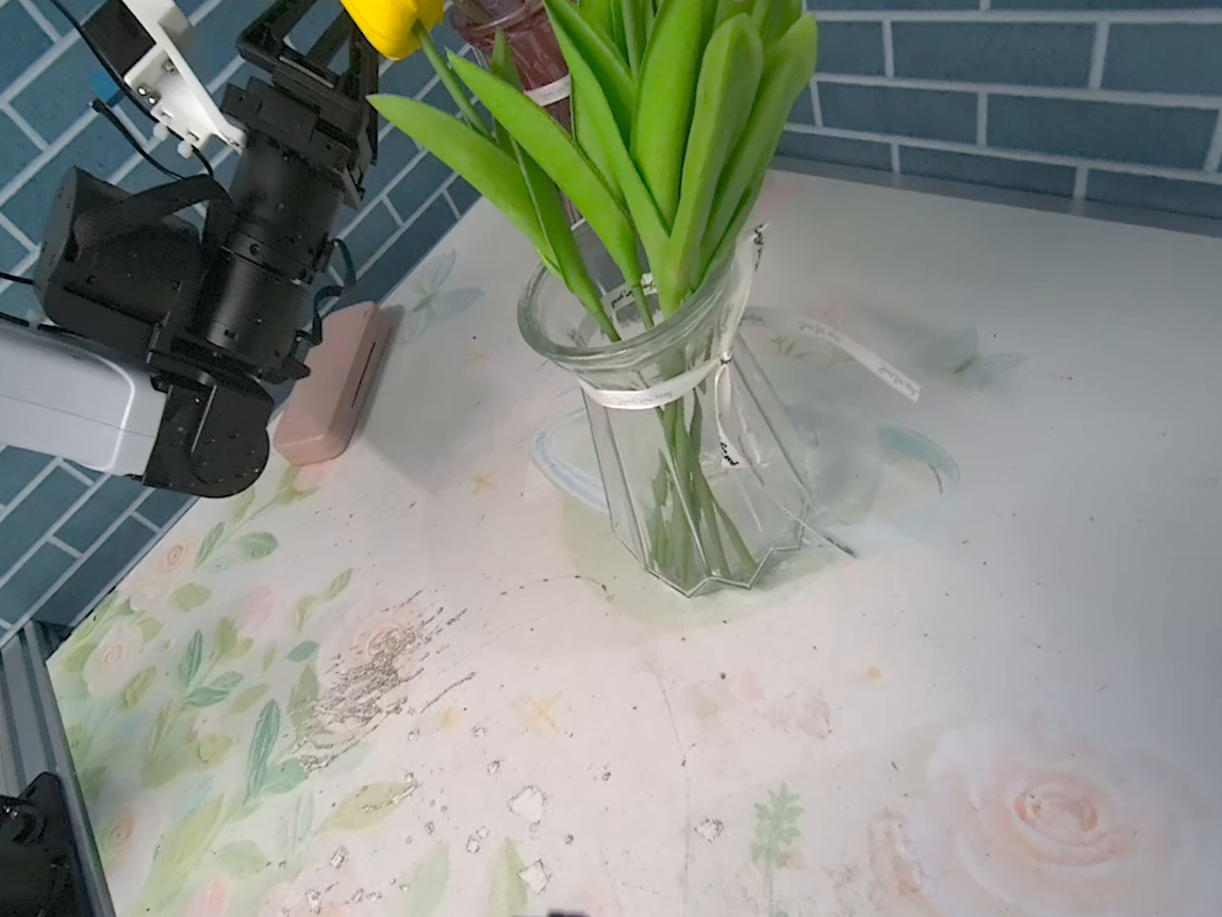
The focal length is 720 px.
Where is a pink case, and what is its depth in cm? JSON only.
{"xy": [324, 409], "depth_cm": 63.1}
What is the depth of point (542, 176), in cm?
30.6
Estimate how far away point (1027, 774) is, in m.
0.31
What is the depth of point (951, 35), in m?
0.43
